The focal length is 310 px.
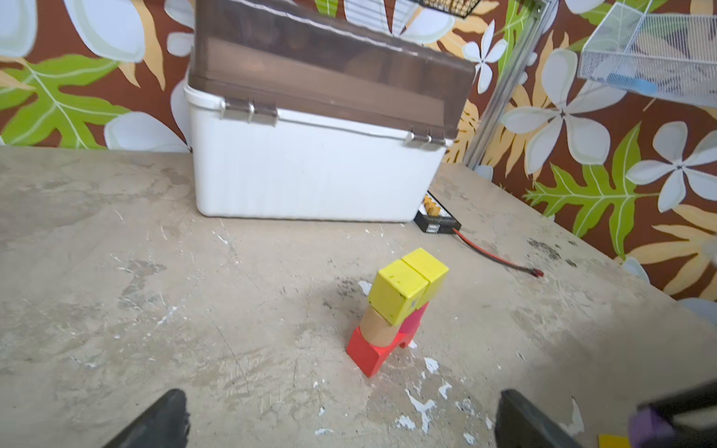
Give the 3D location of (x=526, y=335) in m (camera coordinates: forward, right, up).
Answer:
(0.365, 0.189, -0.119)

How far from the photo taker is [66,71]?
0.389 meters

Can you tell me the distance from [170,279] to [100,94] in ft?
1.039

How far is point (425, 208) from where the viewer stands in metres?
0.525

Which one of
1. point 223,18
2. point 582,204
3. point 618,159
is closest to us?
point 223,18

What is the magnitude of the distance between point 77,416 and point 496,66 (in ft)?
3.046

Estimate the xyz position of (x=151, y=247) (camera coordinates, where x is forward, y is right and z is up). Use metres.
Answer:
(0.301, -0.207, -0.023)

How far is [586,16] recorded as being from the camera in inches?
27.57

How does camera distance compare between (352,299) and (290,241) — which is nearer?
(352,299)

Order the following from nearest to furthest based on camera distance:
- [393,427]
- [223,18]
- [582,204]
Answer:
1. [393,427]
2. [223,18]
3. [582,204]

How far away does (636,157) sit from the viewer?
25.52 inches

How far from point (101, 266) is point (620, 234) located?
86.6cm

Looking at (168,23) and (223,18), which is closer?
(223,18)

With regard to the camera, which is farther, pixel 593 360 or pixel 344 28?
pixel 593 360

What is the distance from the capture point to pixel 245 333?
257mm

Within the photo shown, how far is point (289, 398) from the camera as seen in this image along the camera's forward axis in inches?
8.85

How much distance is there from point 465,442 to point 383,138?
0.961ft

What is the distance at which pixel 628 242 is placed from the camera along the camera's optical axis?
0.665 metres

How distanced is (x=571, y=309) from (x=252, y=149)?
45.2cm

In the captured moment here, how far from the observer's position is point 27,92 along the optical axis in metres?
0.378

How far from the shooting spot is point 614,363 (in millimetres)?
374

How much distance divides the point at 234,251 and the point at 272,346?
0.392ft

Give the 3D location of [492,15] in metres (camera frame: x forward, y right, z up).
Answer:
(0.705, 0.286, 0.421)
